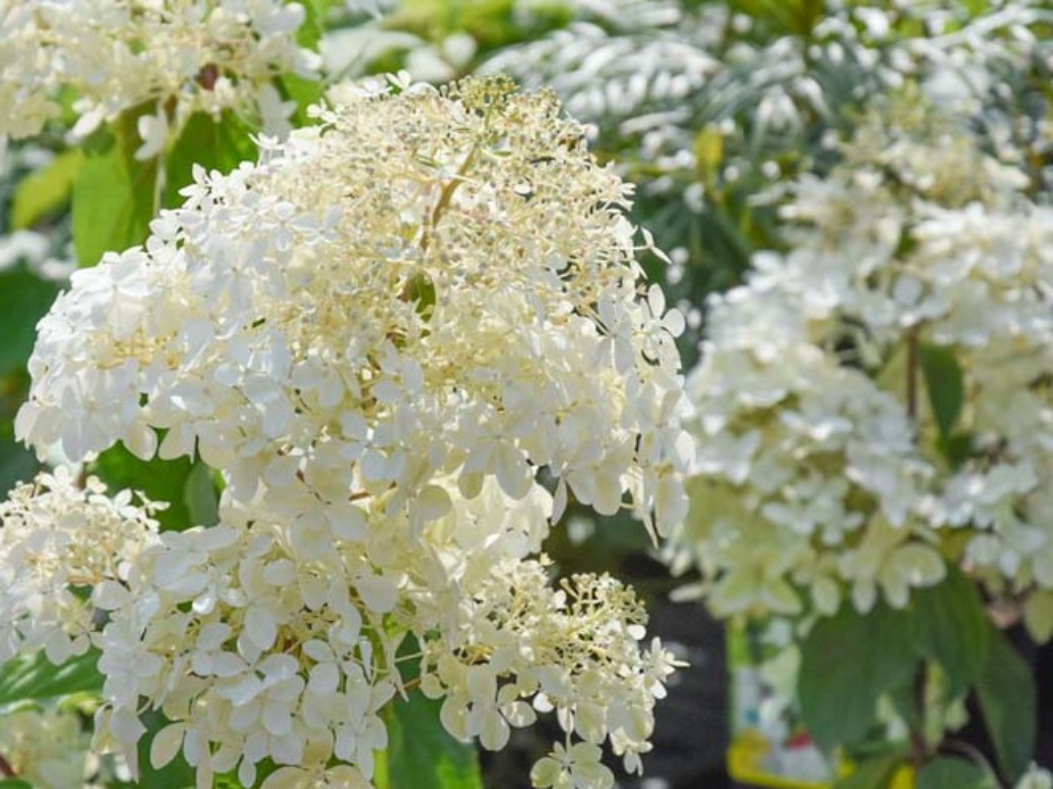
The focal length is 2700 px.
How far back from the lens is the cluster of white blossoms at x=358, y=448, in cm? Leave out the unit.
84
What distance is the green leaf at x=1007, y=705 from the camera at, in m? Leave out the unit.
1.32
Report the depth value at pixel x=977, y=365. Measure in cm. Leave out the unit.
125
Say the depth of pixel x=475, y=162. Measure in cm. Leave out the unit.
87
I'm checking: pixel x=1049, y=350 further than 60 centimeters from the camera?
Yes
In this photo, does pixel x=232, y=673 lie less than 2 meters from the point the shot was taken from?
Yes
